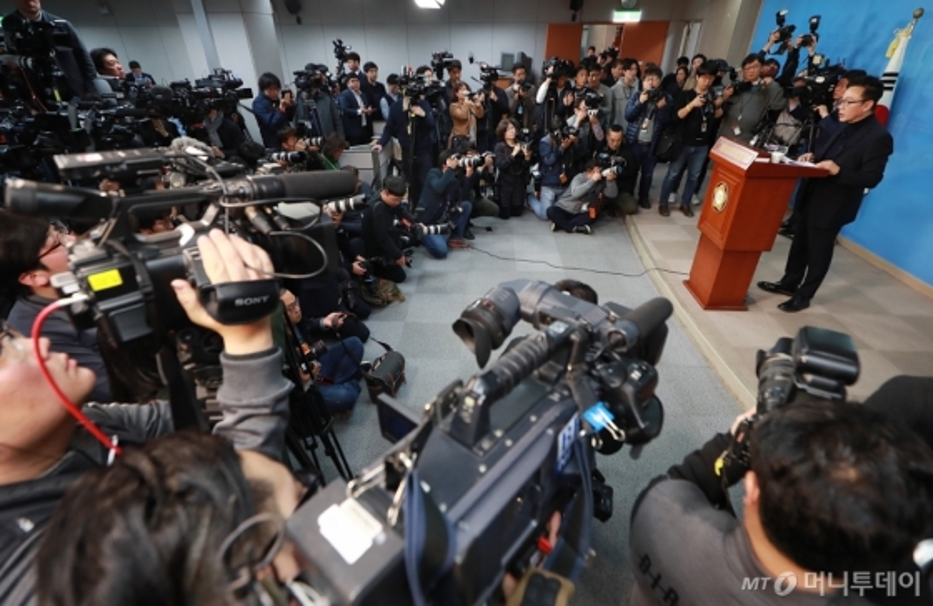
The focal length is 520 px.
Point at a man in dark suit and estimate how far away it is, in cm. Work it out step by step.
Pixel: (835, 192)
Opposite edges: (787, 310), (880, 80)
Size in the image = sqrt((880 - 787)^2 + (310 - 80)^2) = 248 px
Actual size ≈ 166.7 cm
Distance from the camera = focal length * actual size / size in the image = 520 * 166.7 / 248 = 349.5 cm
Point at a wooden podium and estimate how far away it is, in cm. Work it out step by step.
Pixel: (738, 222)
Opposite edges: (708, 308), (763, 152)
Size in the image = sqrt((763 - 708)^2 + (308 - 152)^2) = 165 px
Actual size ≈ 114.5 cm
Distance from the camera = focal length * actual size / size in the image = 520 * 114.5 / 165 = 360.8 cm
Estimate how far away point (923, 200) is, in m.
4.257
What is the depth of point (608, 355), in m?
1.634
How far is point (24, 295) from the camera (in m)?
2.086
